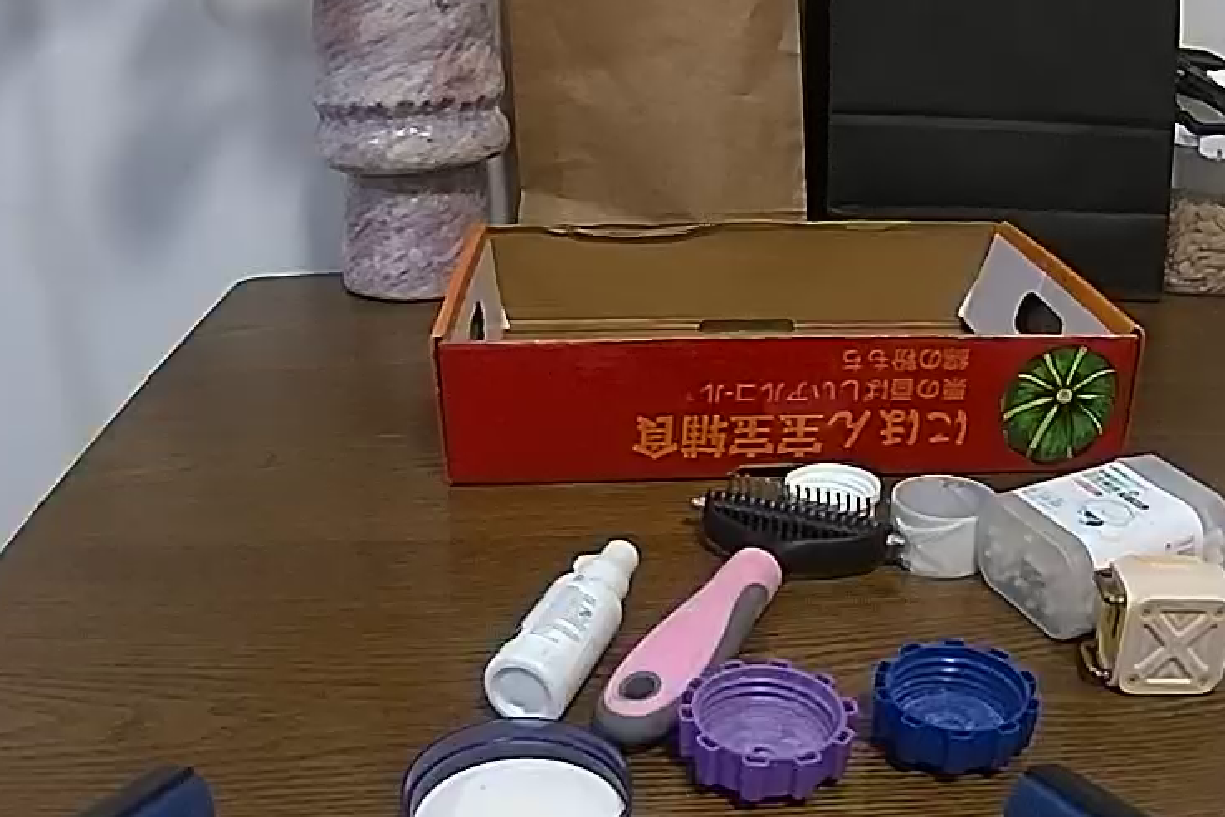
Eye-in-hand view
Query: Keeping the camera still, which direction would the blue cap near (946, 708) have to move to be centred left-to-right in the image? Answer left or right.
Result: left
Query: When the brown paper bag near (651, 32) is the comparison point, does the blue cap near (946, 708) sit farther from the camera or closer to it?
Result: closer
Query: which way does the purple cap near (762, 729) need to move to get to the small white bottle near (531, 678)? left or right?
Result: left
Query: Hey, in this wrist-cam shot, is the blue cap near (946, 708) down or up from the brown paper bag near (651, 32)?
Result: down
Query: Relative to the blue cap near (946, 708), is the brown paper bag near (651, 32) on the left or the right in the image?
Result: left
